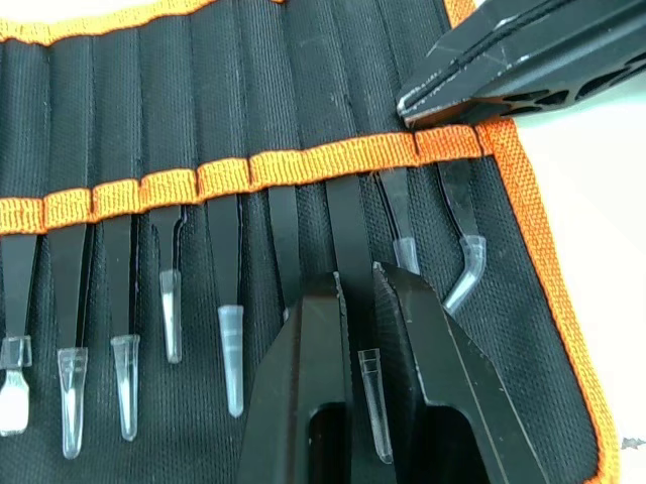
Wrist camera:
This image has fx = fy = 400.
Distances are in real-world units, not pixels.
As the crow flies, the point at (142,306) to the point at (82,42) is 3.6 inches.
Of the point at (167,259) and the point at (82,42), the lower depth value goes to the point at (167,259).
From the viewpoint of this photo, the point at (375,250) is 4.2 inches away.
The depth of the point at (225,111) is 4.7 inches.
